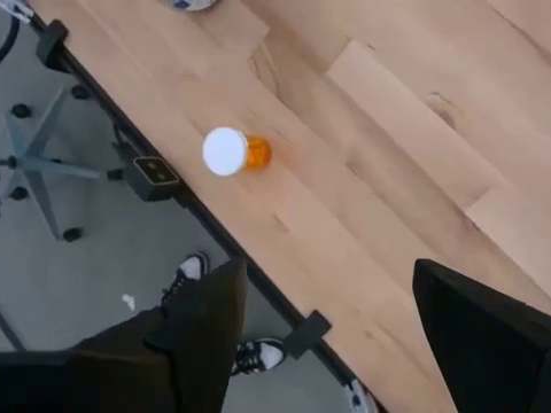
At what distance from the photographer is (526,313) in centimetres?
6.8

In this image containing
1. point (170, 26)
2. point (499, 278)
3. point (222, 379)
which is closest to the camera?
point (222, 379)

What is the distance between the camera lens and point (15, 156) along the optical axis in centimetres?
157.7

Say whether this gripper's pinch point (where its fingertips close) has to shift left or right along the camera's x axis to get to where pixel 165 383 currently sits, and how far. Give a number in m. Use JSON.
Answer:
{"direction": "left", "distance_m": 0.034}

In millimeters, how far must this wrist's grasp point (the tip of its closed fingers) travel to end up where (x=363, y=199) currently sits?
270

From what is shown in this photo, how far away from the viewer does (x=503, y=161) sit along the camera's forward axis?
0.31m

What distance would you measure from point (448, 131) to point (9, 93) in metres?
2.10

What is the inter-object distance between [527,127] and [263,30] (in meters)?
0.27

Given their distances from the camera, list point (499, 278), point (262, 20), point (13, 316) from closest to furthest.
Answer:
point (499, 278) < point (262, 20) < point (13, 316)

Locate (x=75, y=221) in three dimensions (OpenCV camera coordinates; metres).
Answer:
(-0.900, 0.070, 1.732)

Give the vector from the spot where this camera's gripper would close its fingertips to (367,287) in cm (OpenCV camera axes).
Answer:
(7.7, 6.3, 26.5)

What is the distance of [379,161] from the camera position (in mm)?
358

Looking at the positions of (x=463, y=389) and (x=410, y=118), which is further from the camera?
(x=410, y=118)

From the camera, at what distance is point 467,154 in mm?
324

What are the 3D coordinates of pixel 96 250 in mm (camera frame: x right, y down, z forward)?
(-786, 196, 1693)

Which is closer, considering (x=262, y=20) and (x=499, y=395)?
(x=499, y=395)

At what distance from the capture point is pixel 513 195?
1.024ft

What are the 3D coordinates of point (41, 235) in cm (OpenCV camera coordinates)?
(-110.9, 14.0, 183.3)

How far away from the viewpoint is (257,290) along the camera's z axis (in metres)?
0.43

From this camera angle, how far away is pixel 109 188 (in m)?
1.62

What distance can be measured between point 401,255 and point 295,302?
12.7cm

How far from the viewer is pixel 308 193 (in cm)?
39.1

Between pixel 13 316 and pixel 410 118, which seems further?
pixel 13 316

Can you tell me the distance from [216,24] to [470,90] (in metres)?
0.28

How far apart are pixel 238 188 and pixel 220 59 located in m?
0.15

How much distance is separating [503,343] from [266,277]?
14.28 inches

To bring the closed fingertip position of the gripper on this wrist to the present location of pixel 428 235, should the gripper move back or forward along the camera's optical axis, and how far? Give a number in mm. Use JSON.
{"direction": "forward", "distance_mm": 236}
